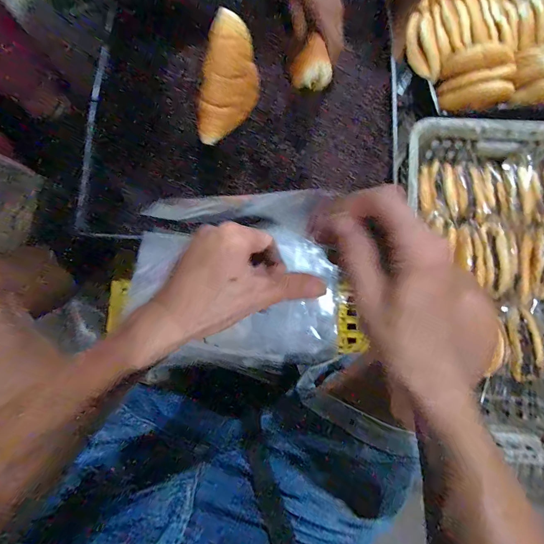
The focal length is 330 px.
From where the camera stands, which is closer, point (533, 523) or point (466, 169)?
point (533, 523)

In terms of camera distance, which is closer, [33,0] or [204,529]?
[204,529]

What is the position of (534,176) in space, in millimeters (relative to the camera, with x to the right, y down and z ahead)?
(555, -203, 637)

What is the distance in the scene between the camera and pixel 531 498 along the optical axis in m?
0.503

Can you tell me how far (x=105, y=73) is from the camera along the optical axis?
0.513 m

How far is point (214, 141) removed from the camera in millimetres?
429

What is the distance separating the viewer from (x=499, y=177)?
2.144 feet

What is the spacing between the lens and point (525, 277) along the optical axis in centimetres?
61.8

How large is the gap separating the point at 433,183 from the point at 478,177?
0.341ft

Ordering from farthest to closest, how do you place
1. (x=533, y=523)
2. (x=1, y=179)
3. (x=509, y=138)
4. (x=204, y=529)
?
(x=509, y=138), (x=533, y=523), (x=1, y=179), (x=204, y=529)

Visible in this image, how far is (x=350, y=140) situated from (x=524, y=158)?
0.427 meters

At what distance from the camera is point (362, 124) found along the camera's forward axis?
49.3cm

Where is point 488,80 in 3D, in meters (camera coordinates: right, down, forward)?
(0.466, -0.414, 0.639)

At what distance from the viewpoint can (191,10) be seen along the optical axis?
0.538 m

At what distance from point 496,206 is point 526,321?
23.7 cm

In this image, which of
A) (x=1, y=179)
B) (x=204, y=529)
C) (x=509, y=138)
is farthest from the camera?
(x=509, y=138)

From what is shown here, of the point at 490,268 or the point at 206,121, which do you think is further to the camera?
the point at 490,268

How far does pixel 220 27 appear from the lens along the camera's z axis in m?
0.371

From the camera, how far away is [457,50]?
0.647 m

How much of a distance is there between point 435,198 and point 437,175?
0.179 feet

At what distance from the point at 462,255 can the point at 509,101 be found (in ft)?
1.230

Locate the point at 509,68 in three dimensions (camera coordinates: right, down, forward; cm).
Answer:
(50.3, -43.3, 62.2)

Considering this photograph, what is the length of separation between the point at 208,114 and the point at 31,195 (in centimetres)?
26.7
